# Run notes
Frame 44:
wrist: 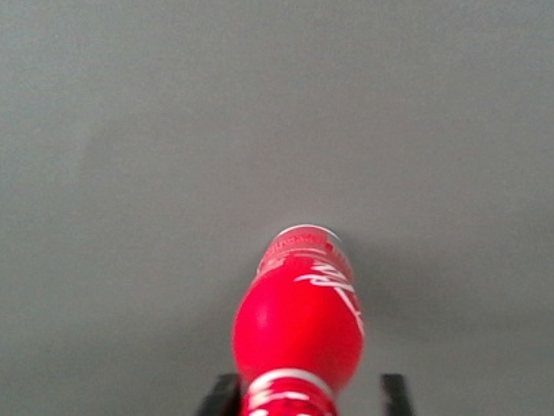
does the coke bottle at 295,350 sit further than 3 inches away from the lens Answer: Yes.
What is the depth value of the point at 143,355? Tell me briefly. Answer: Around 13.2 inches.
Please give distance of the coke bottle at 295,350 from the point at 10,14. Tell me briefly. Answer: Roughly 10.4 inches in a straight line.
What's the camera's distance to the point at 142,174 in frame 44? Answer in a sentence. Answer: I'd estimate 12.5 inches.
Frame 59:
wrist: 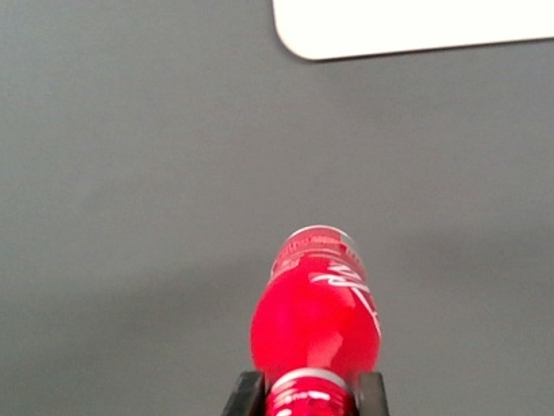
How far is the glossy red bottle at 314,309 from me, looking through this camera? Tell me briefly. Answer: Roughly 6.6 inches.
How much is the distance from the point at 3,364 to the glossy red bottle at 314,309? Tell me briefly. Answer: approx 18.8 inches
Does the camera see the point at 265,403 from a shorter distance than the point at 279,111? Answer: Yes.
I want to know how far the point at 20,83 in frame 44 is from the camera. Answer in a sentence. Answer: The camera is 12.4 inches from the point at 20,83 in frame 44.
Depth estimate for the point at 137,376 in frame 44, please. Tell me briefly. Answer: Maybe 13.3 inches.
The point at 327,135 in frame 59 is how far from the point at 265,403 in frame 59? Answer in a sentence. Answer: My estimate is 14.7 inches.
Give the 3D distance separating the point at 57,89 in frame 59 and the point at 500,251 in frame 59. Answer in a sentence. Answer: I'd say 17.7 inches.
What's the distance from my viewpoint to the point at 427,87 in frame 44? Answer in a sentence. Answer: It's about 11.5 inches away.
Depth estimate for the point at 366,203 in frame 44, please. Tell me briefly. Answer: Estimated at 12.1 inches.
